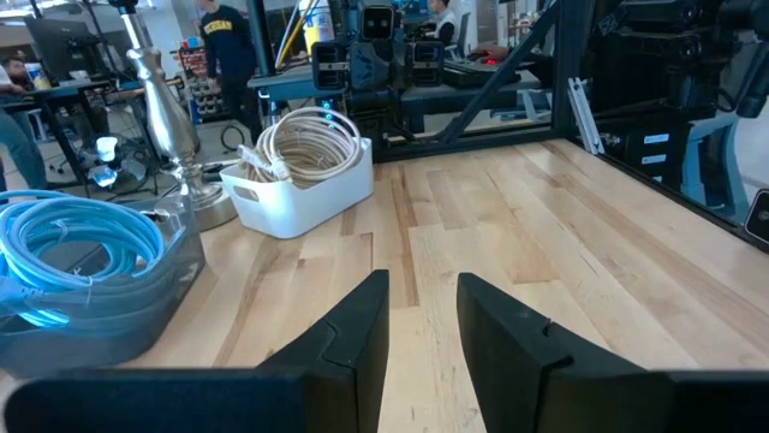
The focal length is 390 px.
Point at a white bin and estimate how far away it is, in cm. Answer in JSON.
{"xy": [290, 209], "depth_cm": 50.4}
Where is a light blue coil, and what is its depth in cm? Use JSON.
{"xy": [46, 223], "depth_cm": 37.4}
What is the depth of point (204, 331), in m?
0.381
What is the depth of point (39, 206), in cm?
36.4
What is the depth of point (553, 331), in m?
0.071
